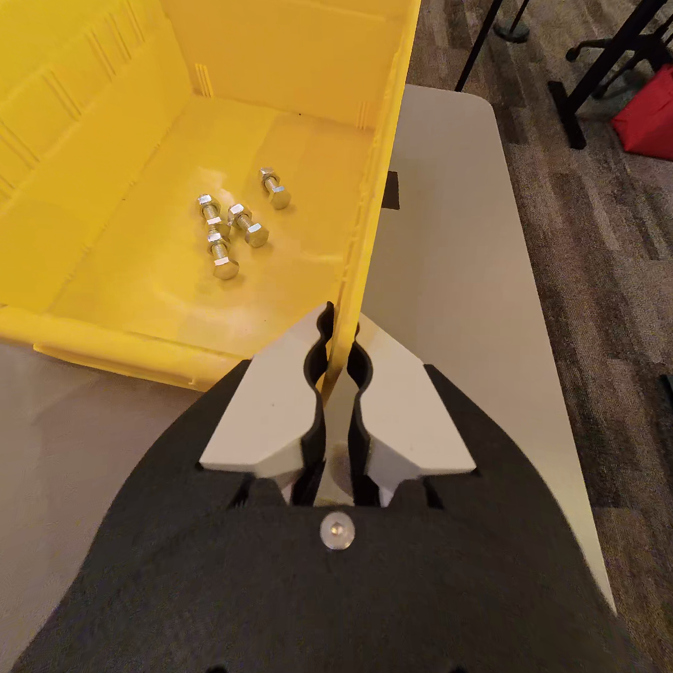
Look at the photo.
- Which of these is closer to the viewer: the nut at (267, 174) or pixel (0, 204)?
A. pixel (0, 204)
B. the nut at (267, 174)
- A. pixel (0, 204)
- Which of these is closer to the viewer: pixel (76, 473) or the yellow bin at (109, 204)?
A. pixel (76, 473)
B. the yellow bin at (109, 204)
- A. pixel (76, 473)
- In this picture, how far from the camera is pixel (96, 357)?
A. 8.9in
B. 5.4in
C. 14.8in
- B. 5.4in
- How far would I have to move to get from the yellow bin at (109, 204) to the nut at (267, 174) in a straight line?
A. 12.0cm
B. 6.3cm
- A. 12.0cm
